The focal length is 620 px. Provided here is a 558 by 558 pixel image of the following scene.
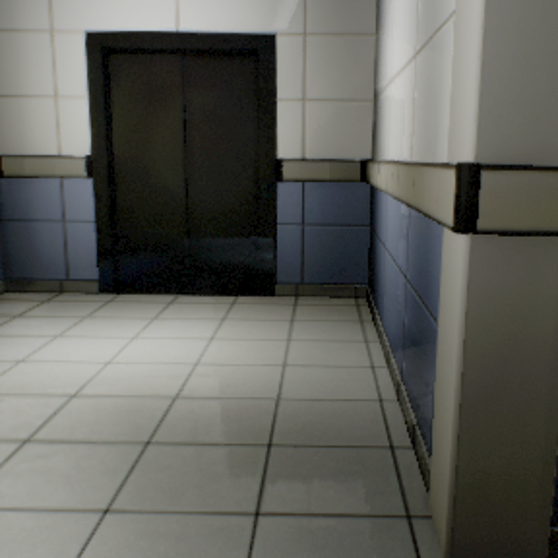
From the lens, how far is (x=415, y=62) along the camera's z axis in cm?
270

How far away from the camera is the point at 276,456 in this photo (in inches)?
96.7

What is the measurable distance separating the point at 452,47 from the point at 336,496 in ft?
5.08

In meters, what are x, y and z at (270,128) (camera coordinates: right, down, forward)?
(-0.05, -1.21, 5.01)

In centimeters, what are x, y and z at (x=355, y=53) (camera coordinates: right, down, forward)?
(62, -178, 488)

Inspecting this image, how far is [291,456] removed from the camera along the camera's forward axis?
96.6 inches

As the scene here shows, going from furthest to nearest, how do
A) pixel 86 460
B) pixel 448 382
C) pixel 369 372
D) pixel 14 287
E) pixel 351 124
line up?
1. pixel 14 287
2. pixel 351 124
3. pixel 369 372
4. pixel 86 460
5. pixel 448 382

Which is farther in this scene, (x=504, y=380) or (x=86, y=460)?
(x=86, y=460)

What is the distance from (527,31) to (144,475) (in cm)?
192

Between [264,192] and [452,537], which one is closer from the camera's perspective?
[452,537]

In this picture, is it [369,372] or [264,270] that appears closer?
[369,372]

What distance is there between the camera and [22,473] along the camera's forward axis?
7.72 ft

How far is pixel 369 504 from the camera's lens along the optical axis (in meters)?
2.10

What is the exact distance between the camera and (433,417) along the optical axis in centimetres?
216

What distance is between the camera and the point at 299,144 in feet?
16.6

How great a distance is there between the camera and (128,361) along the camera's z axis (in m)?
3.62

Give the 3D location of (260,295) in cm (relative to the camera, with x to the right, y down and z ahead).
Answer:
(-14, 14, 528)

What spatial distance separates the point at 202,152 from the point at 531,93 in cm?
395

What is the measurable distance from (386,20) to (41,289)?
3.54 m

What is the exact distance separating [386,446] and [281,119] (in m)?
3.21

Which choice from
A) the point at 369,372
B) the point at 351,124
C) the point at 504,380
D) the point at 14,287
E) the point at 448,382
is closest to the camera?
the point at 504,380

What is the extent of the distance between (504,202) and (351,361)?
2.14 metres

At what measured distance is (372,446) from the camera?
8.28 ft
